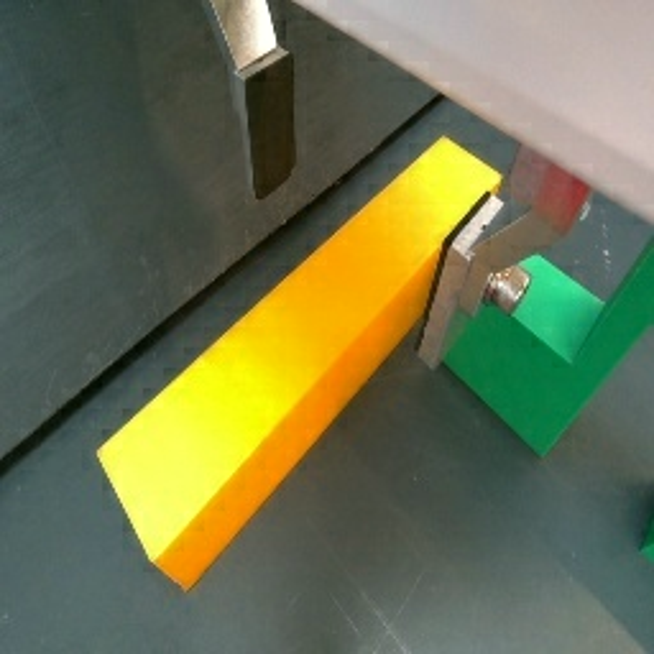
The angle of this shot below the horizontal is 53 degrees.
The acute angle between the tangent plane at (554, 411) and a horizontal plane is 88 degrees.
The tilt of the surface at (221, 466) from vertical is 90 degrees.
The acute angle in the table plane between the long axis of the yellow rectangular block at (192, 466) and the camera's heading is 44 degrees.
